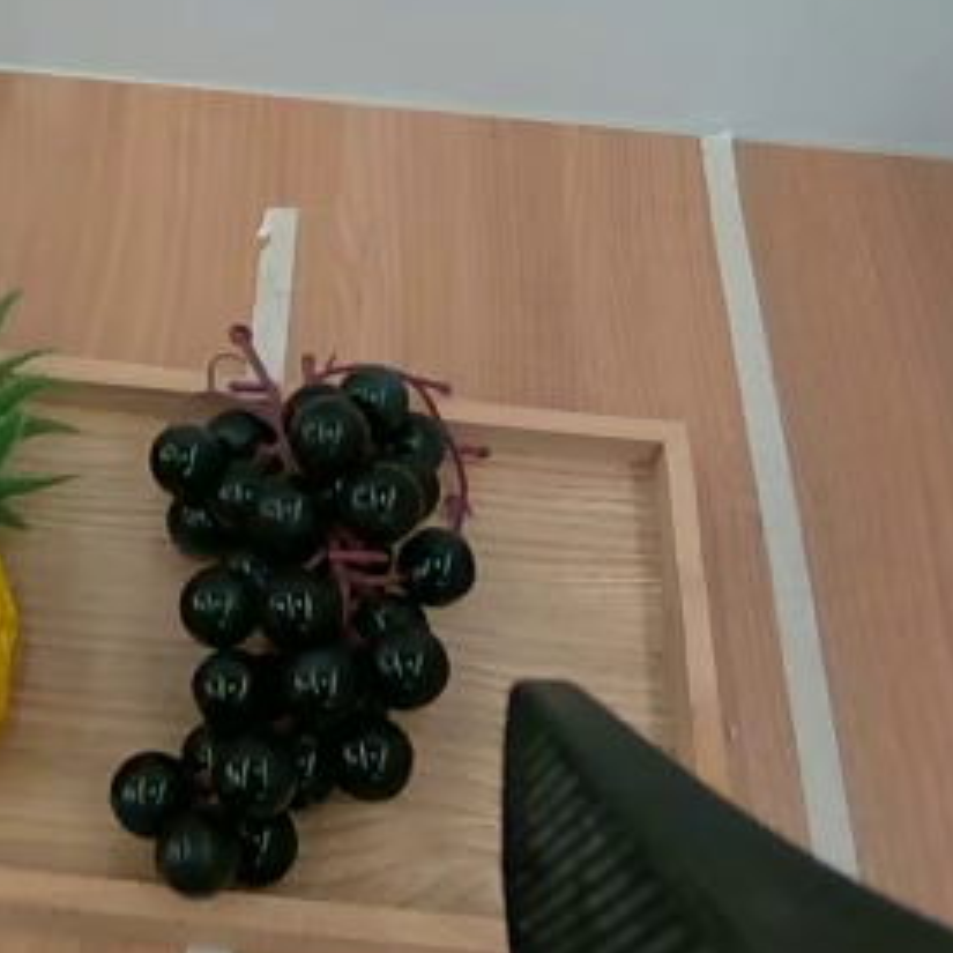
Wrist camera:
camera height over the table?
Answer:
It's 36 cm up.
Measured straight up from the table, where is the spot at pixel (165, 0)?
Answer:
Its height is 4 cm.
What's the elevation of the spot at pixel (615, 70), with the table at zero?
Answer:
Its height is 3 cm.
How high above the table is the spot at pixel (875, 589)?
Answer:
Its height is 0 cm.
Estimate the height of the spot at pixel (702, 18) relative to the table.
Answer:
Its height is 5 cm.
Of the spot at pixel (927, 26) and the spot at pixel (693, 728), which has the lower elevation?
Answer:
It's the spot at pixel (693, 728).
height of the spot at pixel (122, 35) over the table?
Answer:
It's 2 cm up.
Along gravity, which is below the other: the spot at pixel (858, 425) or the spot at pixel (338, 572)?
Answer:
The spot at pixel (858, 425) is lower.
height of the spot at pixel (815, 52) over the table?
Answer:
Its height is 4 cm.
